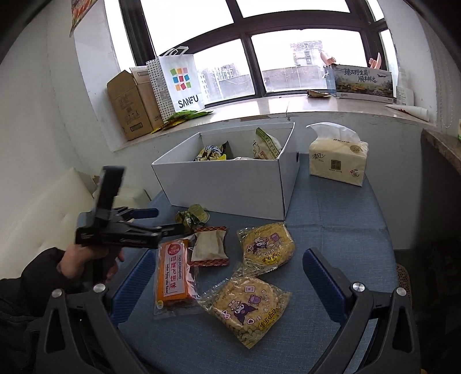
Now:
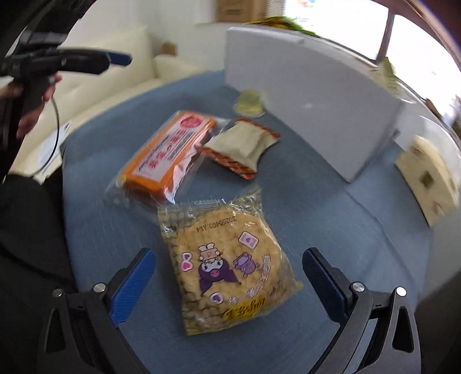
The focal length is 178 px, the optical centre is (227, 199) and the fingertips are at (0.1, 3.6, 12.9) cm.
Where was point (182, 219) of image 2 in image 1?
[212, 298]
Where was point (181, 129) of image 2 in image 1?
[171, 256]
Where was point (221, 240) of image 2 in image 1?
[236, 296]
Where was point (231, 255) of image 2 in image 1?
[245, 300]
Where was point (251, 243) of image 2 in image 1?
[251, 289]
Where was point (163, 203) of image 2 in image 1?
[194, 301]
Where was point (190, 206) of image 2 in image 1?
[211, 290]
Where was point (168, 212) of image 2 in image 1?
[203, 299]
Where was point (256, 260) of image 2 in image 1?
[259, 295]
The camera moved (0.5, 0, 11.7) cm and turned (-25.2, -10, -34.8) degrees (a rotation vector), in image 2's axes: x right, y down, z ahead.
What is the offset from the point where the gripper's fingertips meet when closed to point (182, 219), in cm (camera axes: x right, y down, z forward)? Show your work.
In image 1: (212, 298)
Lens distortion: too large to triangulate
Depth ≈ 13.6 cm
Right of the camera ≈ -3.6 cm
Down from the camera ≈ 1.6 cm
From the fingertips = (right, down, depth) - fingertips = (-3.6, 1.6, 13.6) - (0.1, 3.6, 12.9) = (-3.7, -2.0, 0.7) cm
Would closing now pinch that exact spot? maybe
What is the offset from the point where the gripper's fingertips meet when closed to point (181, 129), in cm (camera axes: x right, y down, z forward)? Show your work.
In image 1: (171, 256)
Lens distortion: too large to triangulate
Depth ≈ 19.6 cm
Right of the camera ≈ -5.5 cm
Down from the camera ≈ -8.4 cm
From the fingertips = (right, down, depth) - fingertips = (-5.5, -8.4, 19.6) - (0.1, 3.6, 12.9) = (-5.6, -12.0, 6.7) cm
Would closing now pinch that exact spot? no
